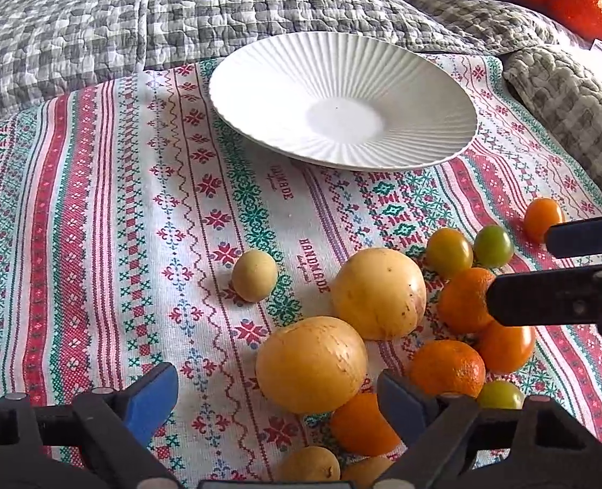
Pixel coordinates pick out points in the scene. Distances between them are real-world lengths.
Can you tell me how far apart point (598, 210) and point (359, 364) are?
28.7 cm

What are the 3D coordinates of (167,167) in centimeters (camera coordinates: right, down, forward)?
(-9.6, -5.7, 27.6)

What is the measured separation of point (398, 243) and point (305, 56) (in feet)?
0.68

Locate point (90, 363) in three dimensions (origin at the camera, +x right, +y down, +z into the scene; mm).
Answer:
(-109, 60, 181)

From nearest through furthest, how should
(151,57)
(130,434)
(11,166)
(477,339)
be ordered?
(130,434)
(477,339)
(11,166)
(151,57)

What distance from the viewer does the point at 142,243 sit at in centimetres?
23.0

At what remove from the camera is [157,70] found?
357 mm

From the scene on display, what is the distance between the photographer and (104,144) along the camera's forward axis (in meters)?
0.29

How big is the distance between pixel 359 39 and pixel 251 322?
301 millimetres

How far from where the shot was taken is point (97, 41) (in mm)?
331

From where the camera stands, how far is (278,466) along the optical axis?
6.54 inches

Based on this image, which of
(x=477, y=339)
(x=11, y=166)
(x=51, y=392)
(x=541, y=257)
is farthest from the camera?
(x=11, y=166)

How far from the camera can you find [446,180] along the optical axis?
0.29 metres

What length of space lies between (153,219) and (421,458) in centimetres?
21.7

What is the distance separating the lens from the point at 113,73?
34.6 cm

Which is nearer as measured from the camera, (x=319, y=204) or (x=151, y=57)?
(x=319, y=204)

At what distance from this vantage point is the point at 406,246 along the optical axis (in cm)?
25.4

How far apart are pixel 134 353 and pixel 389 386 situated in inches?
5.20

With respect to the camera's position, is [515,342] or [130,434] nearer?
[130,434]

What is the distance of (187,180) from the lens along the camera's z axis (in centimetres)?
27.3

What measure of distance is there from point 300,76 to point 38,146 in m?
0.24

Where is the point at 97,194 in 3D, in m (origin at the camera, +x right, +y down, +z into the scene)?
(-0.143, -0.038, 0.257)

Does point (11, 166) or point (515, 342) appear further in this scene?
point (11, 166)
